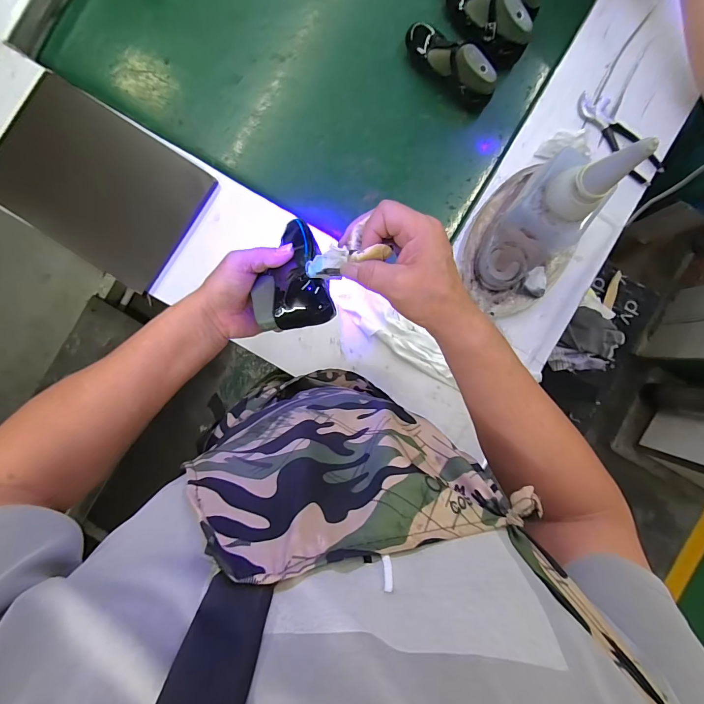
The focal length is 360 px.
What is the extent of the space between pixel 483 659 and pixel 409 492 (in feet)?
0.292

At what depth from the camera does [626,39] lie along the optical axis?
0.656 metres

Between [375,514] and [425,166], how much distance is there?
0.668 metres

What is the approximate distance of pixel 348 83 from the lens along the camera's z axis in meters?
0.698

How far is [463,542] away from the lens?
214 mm

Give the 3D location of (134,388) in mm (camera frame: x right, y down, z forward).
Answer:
(-206, 34, 344)

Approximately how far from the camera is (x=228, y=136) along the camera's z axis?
69.7 centimetres

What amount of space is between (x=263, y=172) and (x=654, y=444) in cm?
161.1

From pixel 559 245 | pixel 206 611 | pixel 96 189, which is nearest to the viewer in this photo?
pixel 206 611

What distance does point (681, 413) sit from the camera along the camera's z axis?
117.6 cm

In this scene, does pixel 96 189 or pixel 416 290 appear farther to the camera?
pixel 96 189

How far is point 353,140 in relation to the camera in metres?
0.691

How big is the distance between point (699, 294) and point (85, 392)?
170.0cm

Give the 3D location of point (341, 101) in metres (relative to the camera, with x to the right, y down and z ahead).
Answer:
(-0.020, -0.481, 0.694)

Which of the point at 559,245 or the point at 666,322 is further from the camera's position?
the point at 666,322

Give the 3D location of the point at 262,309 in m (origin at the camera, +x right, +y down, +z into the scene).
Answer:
(-0.089, -0.042, 0.361)

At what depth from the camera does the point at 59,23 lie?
2.221 ft

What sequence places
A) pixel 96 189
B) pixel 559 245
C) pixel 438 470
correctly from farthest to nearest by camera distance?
pixel 96 189
pixel 559 245
pixel 438 470

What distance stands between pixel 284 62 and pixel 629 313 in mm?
865

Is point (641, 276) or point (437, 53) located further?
point (641, 276)

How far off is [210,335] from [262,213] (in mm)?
352

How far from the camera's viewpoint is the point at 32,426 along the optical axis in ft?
0.990

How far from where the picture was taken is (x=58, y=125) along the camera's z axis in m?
0.619
